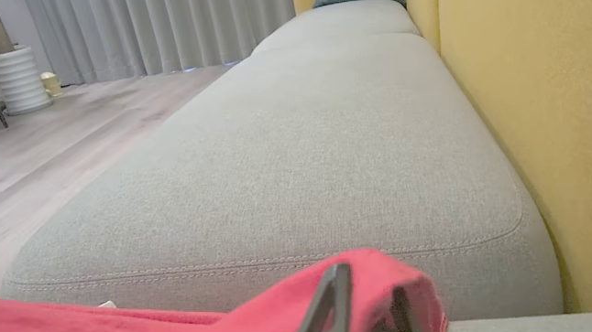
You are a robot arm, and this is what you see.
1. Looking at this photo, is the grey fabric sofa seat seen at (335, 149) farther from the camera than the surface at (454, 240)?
Yes
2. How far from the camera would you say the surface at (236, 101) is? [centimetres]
Depth: 78.5 centimetres.
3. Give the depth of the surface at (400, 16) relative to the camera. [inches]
It's about 68.1 inches away.
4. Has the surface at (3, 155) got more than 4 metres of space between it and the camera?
No
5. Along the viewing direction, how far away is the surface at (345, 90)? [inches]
It's about 28.7 inches away.
